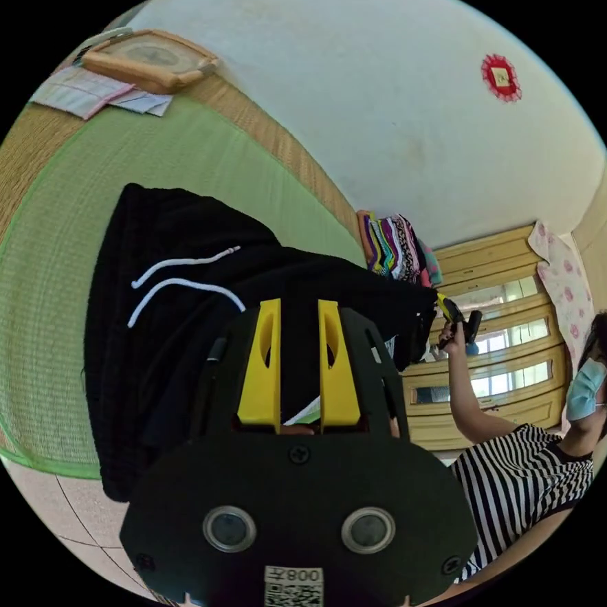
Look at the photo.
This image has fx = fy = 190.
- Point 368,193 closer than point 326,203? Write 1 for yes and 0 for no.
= 0
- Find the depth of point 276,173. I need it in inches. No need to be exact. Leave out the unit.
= 23
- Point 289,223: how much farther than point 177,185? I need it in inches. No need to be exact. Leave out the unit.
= 12
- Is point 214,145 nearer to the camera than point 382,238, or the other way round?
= point 214,145
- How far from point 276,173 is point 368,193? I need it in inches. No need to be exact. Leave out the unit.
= 35
